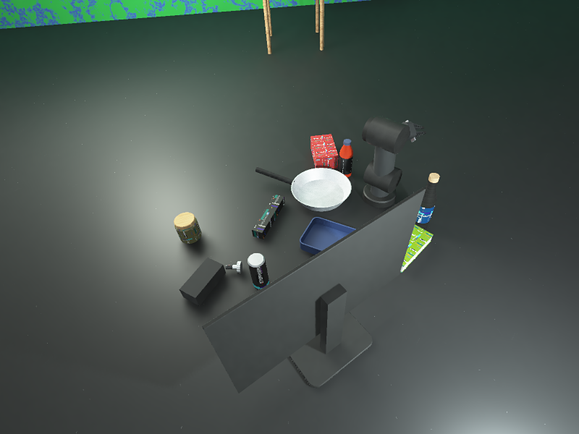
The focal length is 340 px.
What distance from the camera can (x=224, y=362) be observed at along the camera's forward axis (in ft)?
2.125

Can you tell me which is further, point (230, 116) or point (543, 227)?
point (230, 116)

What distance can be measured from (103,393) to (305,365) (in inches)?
21.29

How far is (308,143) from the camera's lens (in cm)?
163.2

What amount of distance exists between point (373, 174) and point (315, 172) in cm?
27.6

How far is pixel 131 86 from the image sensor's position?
7.258 feet

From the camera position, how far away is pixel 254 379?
2.586 ft

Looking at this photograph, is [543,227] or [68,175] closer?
[543,227]

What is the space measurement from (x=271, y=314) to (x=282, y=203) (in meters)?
0.718

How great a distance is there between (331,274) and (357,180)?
2.603 feet

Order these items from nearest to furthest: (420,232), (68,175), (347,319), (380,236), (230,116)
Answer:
1. (380,236)
2. (347,319)
3. (420,232)
4. (68,175)
5. (230,116)

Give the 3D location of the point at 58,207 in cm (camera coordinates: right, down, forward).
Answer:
(-97.7, -4.1, 141.9)

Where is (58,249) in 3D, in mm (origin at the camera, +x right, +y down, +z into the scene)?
(-864, 123, 1252)

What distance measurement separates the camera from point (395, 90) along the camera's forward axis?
1.955 m

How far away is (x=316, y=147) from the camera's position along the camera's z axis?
4.879 ft

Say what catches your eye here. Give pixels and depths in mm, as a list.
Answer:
- monitor [315, 304]: 749 mm
- box [324, 151]: 1461 mm
- pan [316, 187]: 1399 mm

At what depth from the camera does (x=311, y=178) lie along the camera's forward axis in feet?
4.687

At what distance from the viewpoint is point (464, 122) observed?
1.676m
